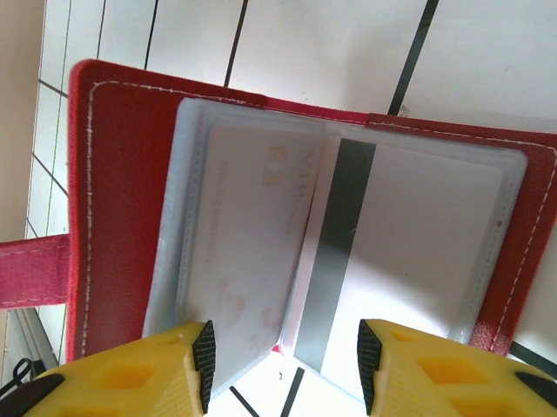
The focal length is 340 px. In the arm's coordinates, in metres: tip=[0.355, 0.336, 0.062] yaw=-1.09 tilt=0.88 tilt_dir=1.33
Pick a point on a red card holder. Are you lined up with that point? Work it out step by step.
Red card holder: pixel (123, 106)
Going straight down, the gripper lands at: (361, 313)
Offset right in the image ≈ -0.012 m
Offset up in the image ≈ 0.058 m
Image right, in the arm's axes = (cos(yaw), sin(yaw)) = (cos(-1.09), sin(-1.09)) = (0.462, -0.887)
Image up, in the arm's axes = (-sin(yaw), cos(yaw)) = (0.887, 0.462)
Move = offset right × image right + offset up × image up = -0.012 × (0.462, -0.887) + 0.058 × (0.887, 0.462) = (0.046, 0.037) m
New position = tip + move = (0.355, 0.336) + (0.046, 0.037) = (0.401, 0.373) m
Distance to move = √(0.046² + 0.037²) = 0.059 m
Lined up (within 0.02 m)? 0.059 ≥ 0.02, so no
